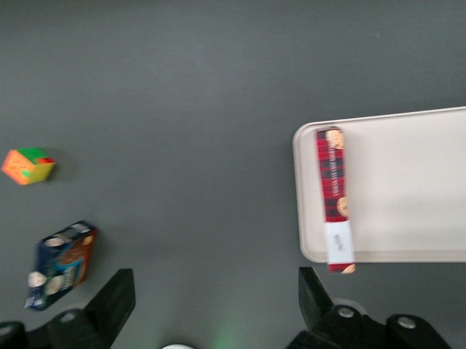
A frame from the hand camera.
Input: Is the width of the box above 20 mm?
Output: yes
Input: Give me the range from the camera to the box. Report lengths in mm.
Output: 435 mm
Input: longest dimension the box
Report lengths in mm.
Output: 234 mm
